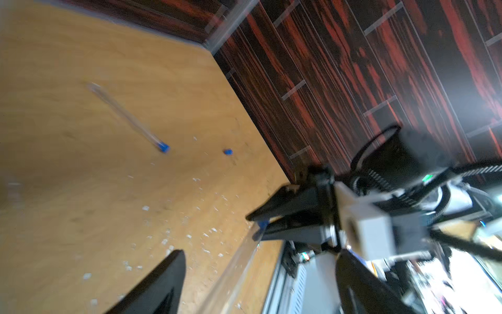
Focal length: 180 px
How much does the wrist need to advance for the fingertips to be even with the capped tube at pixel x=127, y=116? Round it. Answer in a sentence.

Along the gripper's pointing direction, the capped tube at pixel x=127, y=116 lies ahead of the fingertips by 28 centimeters.

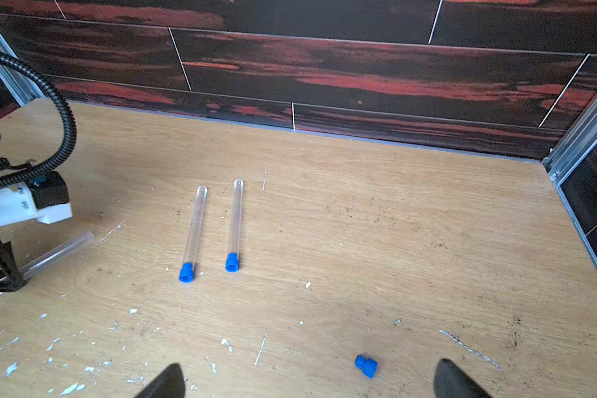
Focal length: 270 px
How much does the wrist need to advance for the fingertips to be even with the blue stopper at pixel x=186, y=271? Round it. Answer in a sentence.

Along the gripper's pointing direction, the blue stopper at pixel x=186, y=271 lies ahead of the fingertips by 21 centimeters.

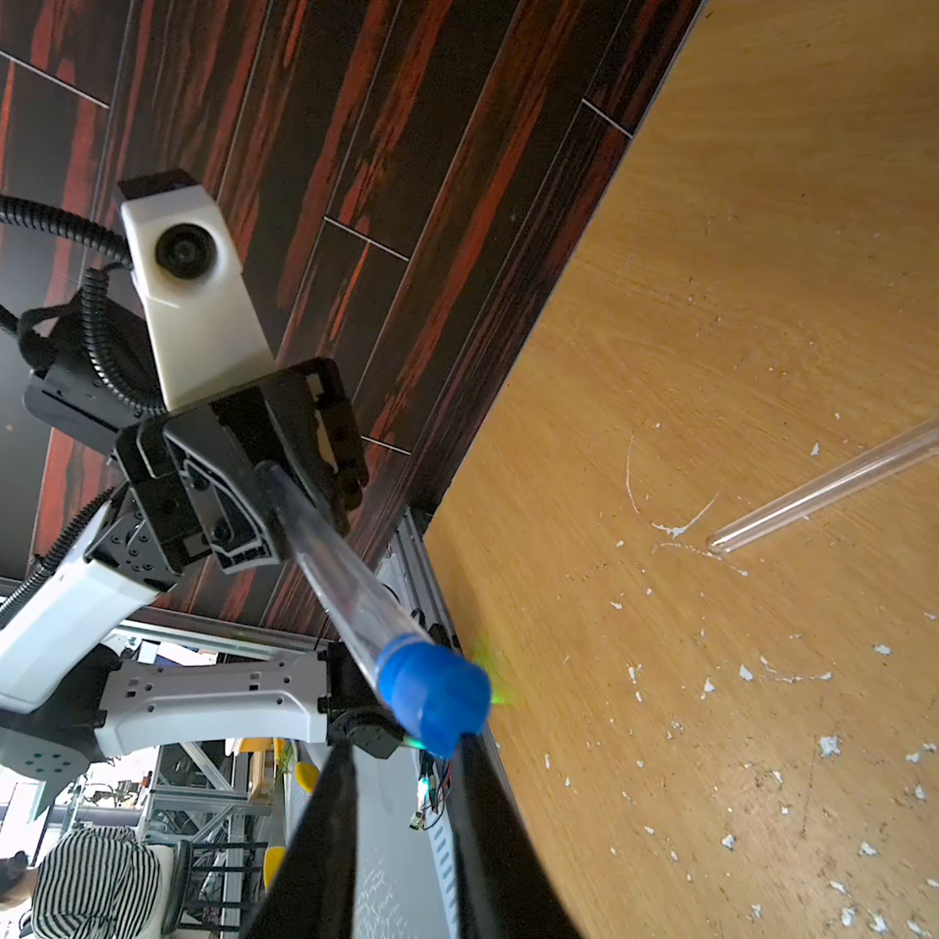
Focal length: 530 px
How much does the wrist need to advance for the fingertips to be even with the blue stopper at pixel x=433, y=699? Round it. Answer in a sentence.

Along the gripper's pointing direction, the blue stopper at pixel x=433, y=699 lies ahead of the fingertips by 1 centimeter.

